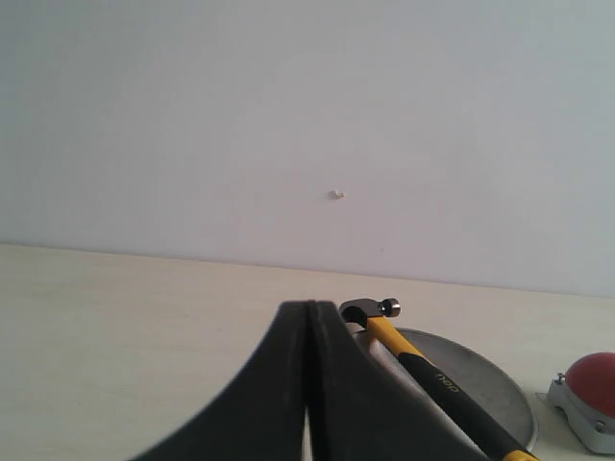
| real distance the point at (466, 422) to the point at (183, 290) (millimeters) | 360 |
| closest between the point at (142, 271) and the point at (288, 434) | point at (288, 434) |
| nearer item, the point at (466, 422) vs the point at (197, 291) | point at (466, 422) |
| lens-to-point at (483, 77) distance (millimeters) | 638 |
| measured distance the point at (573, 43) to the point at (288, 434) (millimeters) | 719 |
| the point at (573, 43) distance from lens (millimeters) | 636 |
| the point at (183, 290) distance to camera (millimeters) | 603 |
